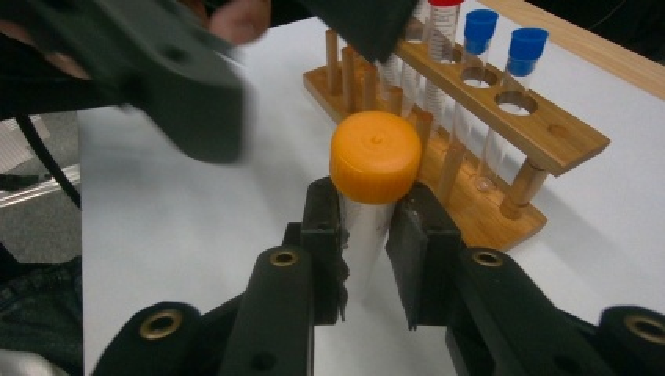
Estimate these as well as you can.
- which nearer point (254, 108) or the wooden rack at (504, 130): The wooden rack at (504, 130)
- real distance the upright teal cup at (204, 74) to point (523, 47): No upright teal cup in view
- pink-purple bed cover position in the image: Not visible
